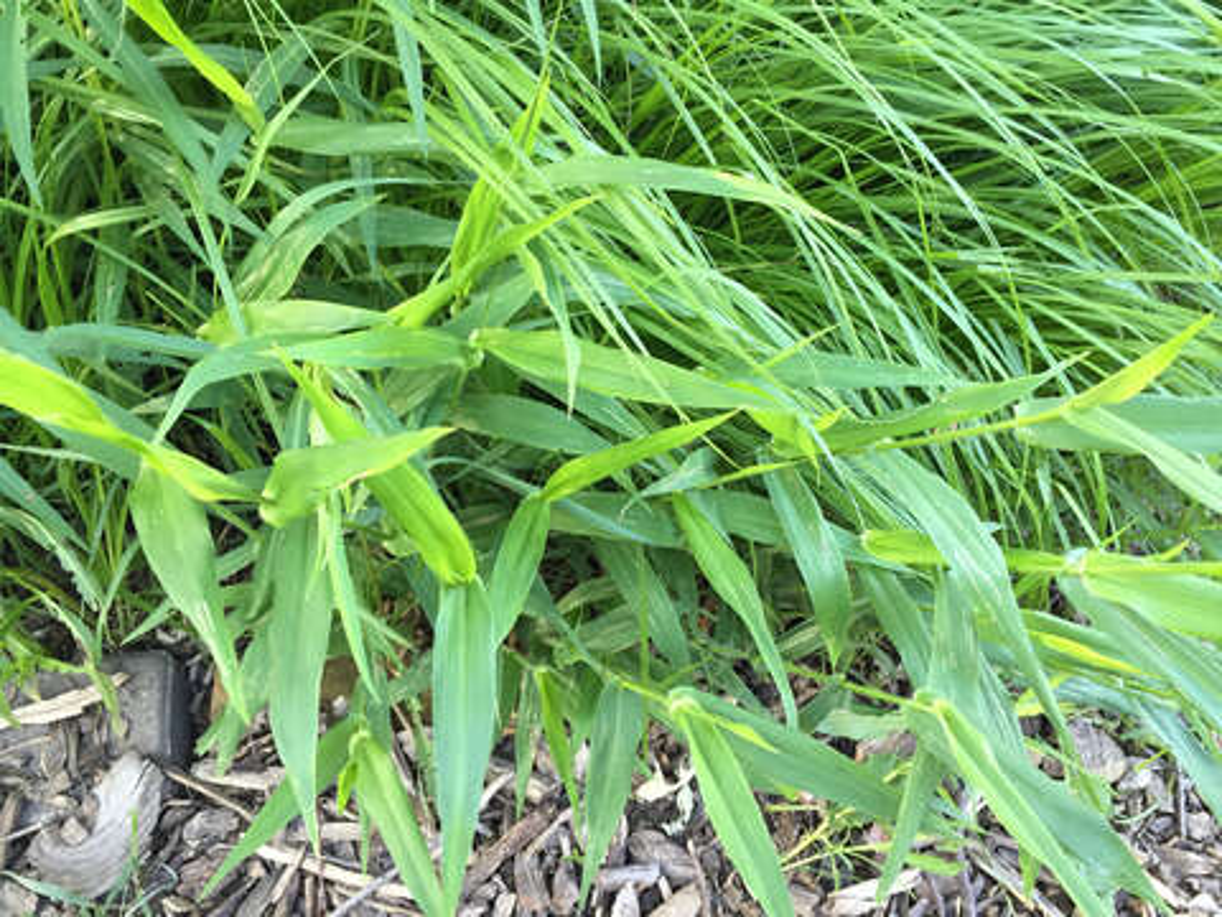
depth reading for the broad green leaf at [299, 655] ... 0.56 m.
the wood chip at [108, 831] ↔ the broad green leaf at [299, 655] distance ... 0.26 m.
